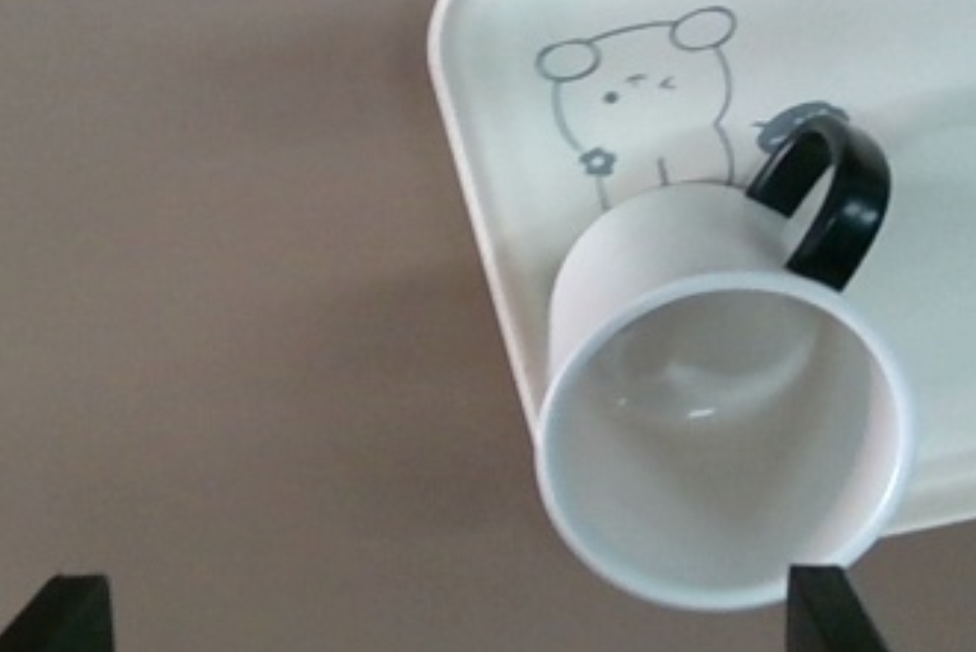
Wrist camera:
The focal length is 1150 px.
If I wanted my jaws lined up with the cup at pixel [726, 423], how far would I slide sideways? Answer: 0.074 metres right
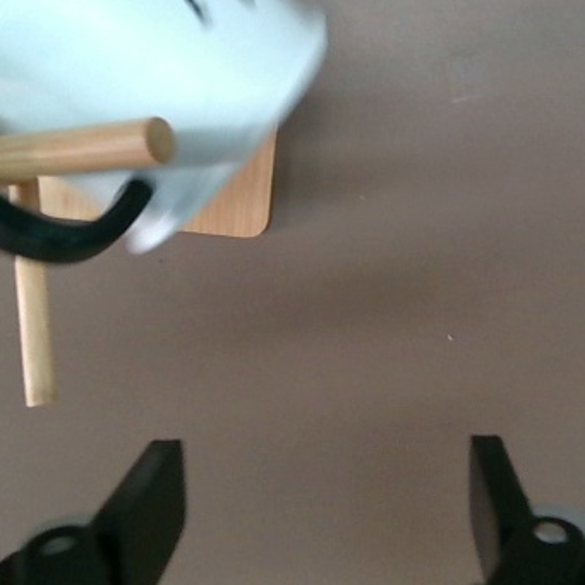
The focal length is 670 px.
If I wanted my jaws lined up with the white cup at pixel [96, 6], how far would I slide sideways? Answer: 0.055 metres left
